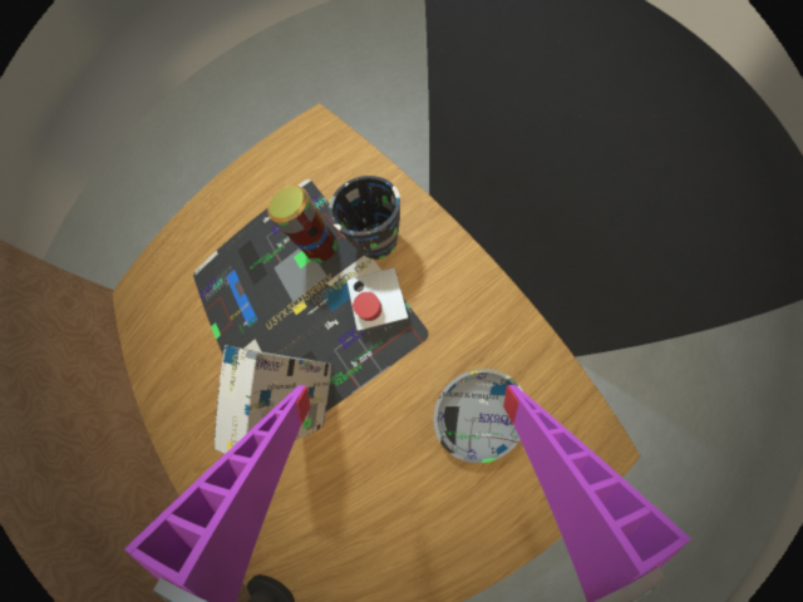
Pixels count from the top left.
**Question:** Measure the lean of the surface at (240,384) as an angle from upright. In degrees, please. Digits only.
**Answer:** 90

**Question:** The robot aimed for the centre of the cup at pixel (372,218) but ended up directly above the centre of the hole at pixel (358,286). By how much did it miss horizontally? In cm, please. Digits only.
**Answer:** 8.1

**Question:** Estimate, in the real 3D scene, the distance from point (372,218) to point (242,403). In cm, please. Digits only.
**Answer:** 31.0

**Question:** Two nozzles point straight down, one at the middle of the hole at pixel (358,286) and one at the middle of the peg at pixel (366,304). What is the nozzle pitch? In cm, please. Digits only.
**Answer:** 3.5

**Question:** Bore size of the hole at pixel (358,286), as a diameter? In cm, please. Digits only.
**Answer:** 1.6

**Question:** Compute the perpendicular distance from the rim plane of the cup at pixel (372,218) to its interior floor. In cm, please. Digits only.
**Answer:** 9.6

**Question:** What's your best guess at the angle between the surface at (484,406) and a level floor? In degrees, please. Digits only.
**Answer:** 0

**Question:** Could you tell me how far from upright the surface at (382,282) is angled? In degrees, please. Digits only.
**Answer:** 90

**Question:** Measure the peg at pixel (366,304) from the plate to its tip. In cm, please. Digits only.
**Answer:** 2.3

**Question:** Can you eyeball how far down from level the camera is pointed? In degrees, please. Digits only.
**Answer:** 75

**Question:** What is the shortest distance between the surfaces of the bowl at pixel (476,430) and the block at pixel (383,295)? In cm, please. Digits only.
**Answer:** 9.8

